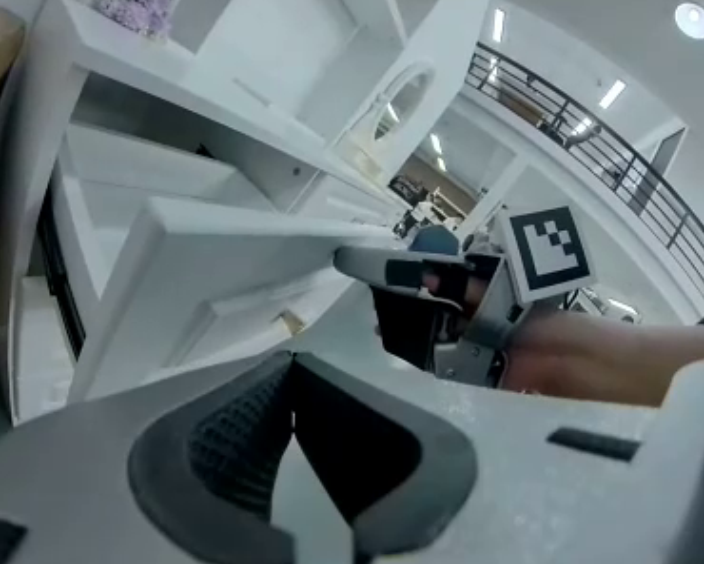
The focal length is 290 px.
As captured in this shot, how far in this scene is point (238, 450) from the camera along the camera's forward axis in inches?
3.35

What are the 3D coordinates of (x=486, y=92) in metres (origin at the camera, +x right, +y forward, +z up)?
(2.275, 3.874, 2.829)

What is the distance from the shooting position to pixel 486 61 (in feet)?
12.319

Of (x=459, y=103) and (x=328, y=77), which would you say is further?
(x=459, y=103)

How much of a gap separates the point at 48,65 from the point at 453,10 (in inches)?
84.31

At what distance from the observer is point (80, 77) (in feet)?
0.347

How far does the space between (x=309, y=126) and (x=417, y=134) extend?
1.665 metres

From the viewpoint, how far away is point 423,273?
21.3 cm

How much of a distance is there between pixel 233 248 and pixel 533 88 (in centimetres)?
544.5

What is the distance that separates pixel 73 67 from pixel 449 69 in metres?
2.563

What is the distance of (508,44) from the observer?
13.001 feet

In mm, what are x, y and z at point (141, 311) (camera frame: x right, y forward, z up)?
(-91, 107, -17)

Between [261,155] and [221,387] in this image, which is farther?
[261,155]

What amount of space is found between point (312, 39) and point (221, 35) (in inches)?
15.63

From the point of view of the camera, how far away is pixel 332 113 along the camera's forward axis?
1.037 m

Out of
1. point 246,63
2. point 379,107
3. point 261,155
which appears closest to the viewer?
point 261,155

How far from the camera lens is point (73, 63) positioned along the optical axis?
9.6 centimetres

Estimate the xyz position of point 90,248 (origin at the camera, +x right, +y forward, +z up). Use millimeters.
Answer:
(-178, 147, 15)

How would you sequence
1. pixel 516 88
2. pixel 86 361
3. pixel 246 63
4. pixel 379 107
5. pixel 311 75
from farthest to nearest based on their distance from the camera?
pixel 516 88 → pixel 379 107 → pixel 311 75 → pixel 246 63 → pixel 86 361

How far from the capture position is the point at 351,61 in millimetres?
962

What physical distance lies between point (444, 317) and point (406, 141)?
2417 millimetres

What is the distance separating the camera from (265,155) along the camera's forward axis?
485 millimetres

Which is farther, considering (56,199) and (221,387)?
(56,199)
